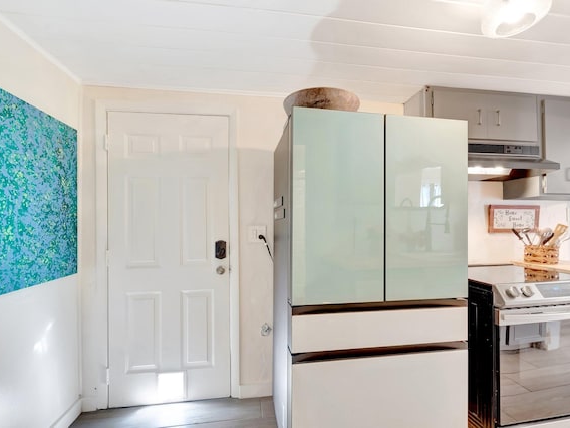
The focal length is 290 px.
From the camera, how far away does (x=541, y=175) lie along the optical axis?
2.14 meters

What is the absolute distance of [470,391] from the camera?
176 cm

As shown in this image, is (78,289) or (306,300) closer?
(306,300)

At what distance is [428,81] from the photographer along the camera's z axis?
1.93 metres

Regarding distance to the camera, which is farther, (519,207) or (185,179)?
(519,207)

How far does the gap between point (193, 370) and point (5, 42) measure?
2086 millimetres

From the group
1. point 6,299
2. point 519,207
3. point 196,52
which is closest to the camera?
point 6,299

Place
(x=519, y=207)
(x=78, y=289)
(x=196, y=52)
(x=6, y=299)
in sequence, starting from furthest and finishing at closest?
(x=519, y=207) > (x=78, y=289) > (x=196, y=52) > (x=6, y=299)

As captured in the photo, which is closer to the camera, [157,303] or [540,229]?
[157,303]

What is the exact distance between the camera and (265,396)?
210 cm

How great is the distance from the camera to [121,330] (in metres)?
1.99

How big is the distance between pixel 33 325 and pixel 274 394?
1433mm

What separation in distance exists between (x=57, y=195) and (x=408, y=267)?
6.54ft

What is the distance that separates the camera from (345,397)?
1383 mm

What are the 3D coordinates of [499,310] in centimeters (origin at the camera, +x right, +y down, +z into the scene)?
(118, 53, 159)

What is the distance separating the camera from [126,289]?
2005mm

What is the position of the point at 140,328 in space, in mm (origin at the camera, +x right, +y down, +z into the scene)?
(-970, 769, 2005)

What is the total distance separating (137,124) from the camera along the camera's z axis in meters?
2.02

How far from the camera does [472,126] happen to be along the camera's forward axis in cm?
198

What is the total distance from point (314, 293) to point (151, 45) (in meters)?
1.53

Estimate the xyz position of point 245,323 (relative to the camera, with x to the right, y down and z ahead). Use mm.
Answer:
(-282, 782, 2114)

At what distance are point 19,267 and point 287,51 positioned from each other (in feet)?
5.65

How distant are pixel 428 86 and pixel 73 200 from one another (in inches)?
96.5
